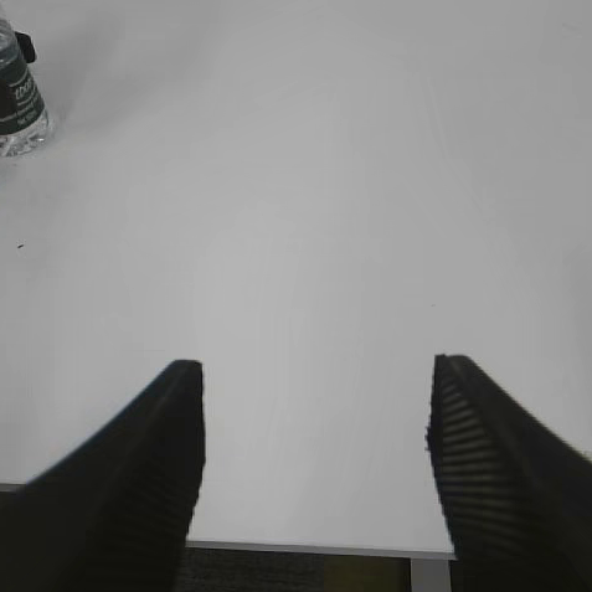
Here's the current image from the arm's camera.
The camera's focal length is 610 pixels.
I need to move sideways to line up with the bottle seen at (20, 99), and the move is 0.221 m to the left.
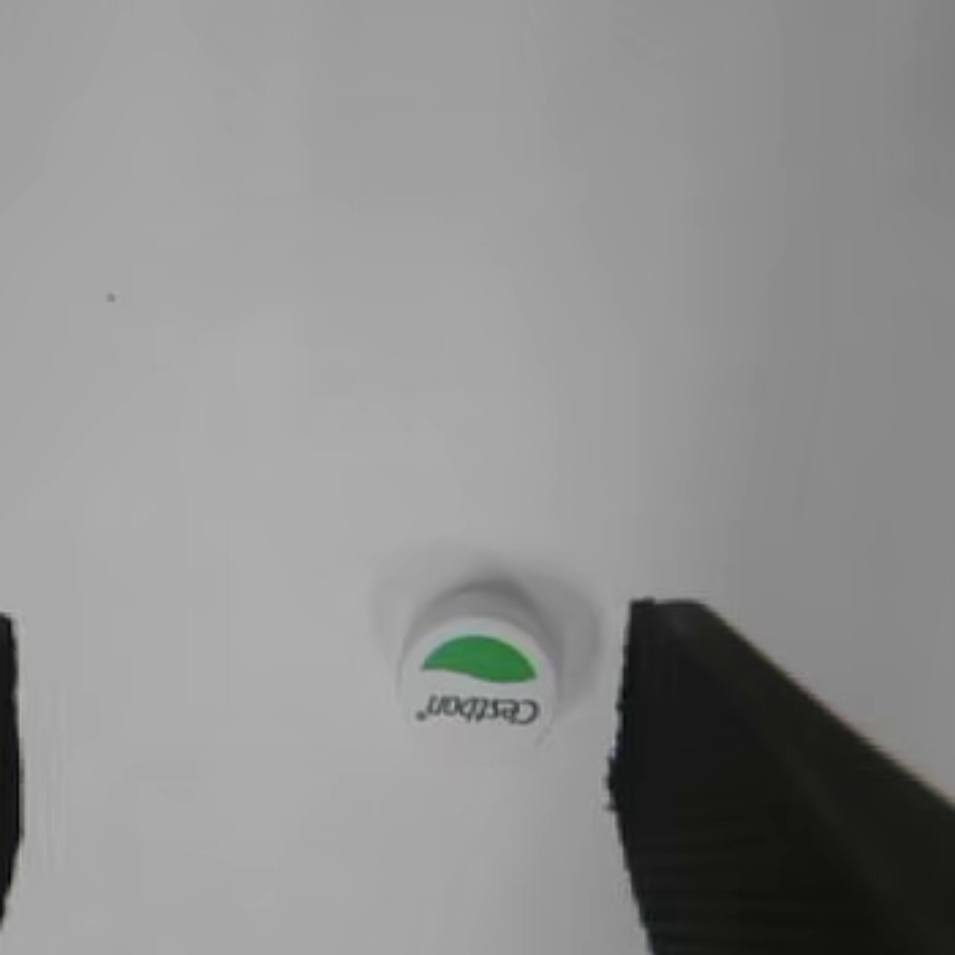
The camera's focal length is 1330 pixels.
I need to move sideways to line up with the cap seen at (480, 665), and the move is 0.032 m to the right.
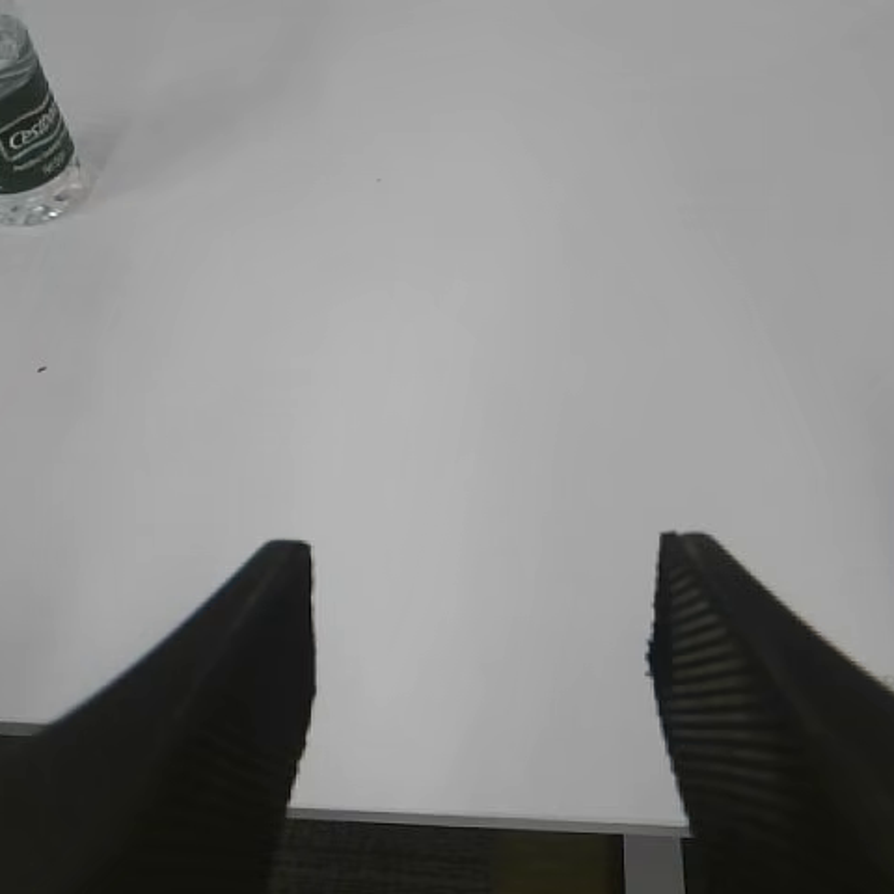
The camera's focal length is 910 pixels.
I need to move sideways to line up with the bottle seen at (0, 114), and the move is 0.227 m to the left.
